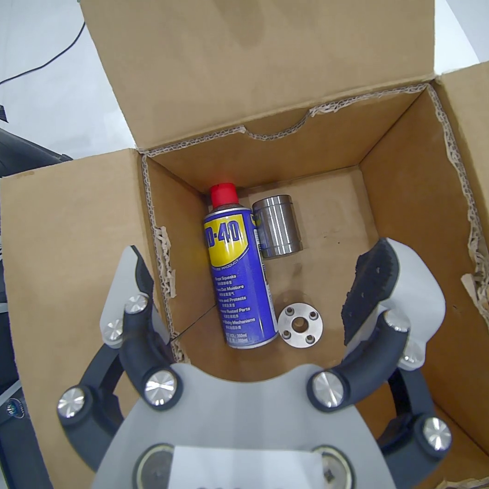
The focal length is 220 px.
Longest side of the cylinder seen at (275,219) — how long? In meters, please. Tell me briefly.
Answer:
Estimated 0.070 m.
Pick the nearer of the spray can and the box. Tell me briefly.
Answer:
the box
Can u tell how long the spray can is
In meters, please. Tell me briefly.
Answer:
Looks like 0.190 m.
